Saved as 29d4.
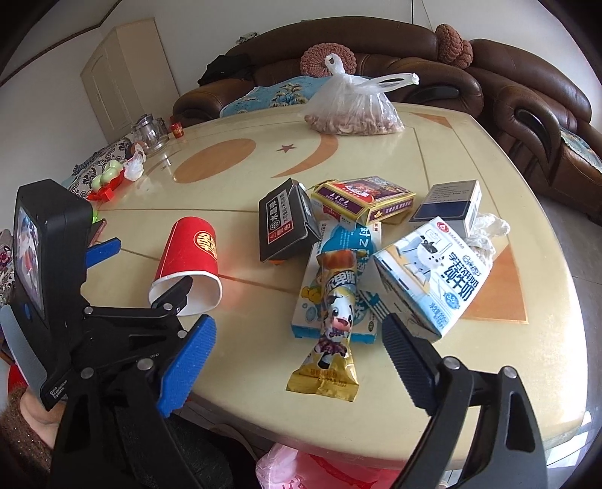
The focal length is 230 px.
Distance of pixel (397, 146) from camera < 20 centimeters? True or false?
false
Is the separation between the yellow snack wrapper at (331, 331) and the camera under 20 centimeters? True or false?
true
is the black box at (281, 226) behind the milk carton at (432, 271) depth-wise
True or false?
true
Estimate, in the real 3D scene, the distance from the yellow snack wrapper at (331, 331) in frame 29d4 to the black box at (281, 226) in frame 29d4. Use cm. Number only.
11.4
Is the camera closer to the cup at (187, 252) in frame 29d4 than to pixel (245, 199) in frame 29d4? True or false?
true
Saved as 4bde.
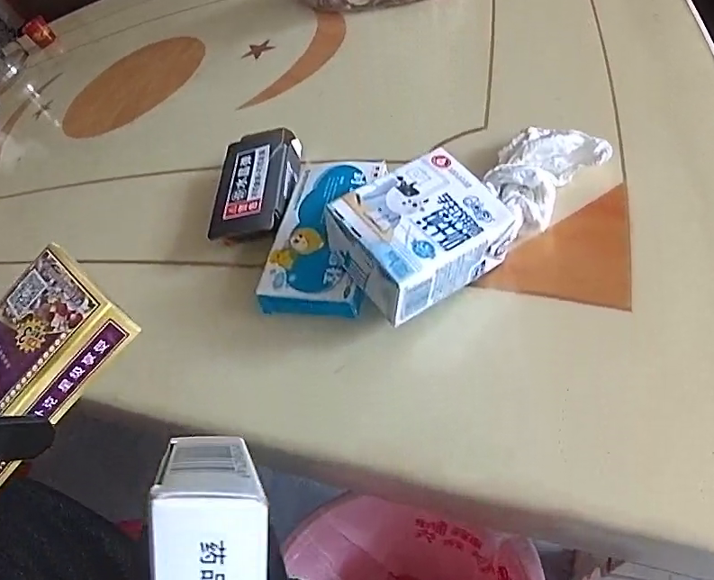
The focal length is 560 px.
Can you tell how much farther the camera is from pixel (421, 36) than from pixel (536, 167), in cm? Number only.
16.9
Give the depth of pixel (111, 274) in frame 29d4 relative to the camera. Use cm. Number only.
27.9
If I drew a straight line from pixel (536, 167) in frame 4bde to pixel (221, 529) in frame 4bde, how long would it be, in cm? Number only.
29.6
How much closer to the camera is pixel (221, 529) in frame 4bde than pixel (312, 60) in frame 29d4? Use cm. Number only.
101.3
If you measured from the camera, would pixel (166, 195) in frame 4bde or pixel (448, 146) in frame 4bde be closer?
pixel (448, 146) in frame 4bde
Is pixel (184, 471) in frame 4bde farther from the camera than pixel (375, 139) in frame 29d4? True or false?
false
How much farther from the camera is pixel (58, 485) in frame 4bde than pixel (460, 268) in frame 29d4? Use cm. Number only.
73.3
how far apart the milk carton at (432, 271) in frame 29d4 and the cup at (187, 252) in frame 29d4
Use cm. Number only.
19.1
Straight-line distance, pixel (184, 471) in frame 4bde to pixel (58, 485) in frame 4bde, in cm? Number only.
97.1
